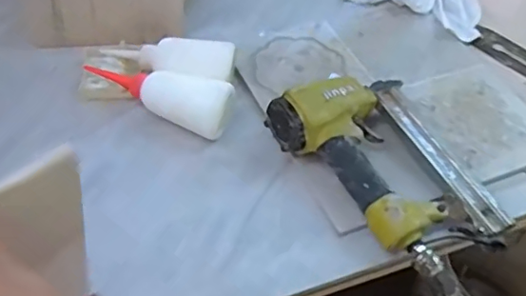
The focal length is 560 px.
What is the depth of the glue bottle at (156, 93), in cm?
64.2
